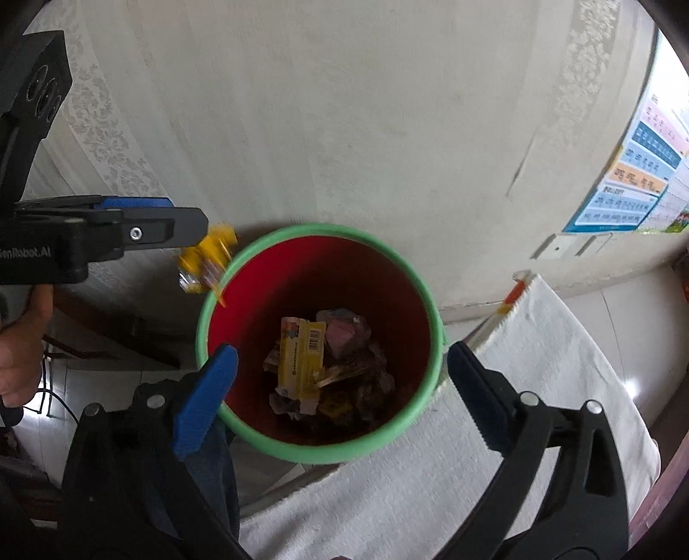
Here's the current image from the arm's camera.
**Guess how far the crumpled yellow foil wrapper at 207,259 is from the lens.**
18.5 cm

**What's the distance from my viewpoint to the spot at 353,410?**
32.8 cm

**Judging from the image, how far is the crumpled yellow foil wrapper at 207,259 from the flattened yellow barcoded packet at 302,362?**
21.5 cm

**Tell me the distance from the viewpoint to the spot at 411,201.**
30.8 cm

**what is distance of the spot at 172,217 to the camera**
9.8 cm

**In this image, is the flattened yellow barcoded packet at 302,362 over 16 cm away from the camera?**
yes

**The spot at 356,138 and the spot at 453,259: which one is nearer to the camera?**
the spot at 356,138

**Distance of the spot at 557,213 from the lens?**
32.9 cm

